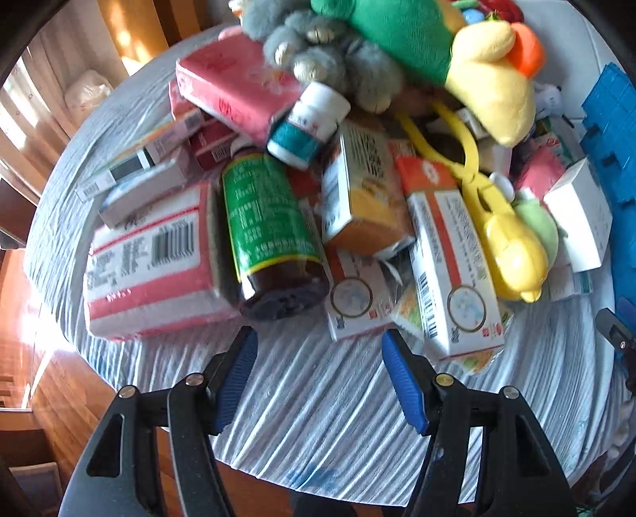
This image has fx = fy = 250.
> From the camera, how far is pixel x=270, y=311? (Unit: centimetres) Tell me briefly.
12.3 centimetres from the camera.
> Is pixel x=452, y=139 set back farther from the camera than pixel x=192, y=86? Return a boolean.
true
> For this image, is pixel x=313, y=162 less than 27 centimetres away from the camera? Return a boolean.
true
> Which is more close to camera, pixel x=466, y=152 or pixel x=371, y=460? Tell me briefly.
Pixel x=371, y=460, I think.
